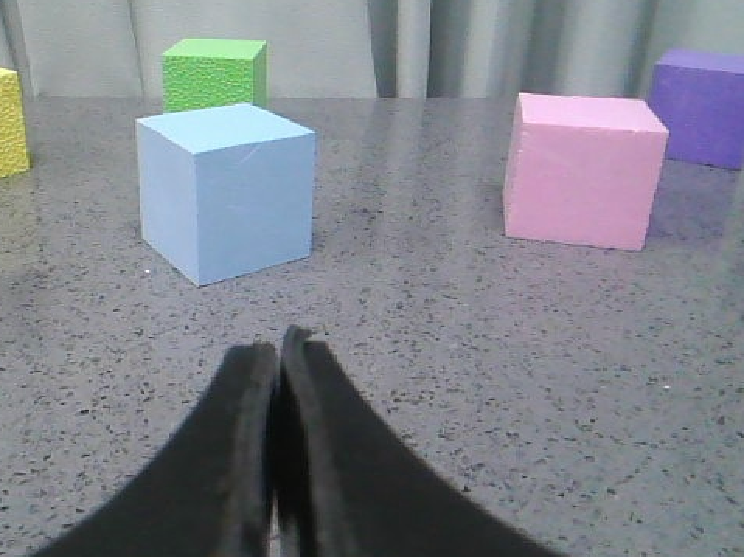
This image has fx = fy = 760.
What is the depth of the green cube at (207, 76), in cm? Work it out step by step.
Actual size ~ 7.0 cm
Edge pixels: (162, 76), (266, 76)
Apparent size = 266 - 162 = 104 px
Distance from the camera = focal length * actual size / apparent size = 760 * 7.0 / 104 = 51.2 cm
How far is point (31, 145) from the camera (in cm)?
50.6
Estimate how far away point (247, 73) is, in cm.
48.7
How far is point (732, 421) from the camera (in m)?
0.248
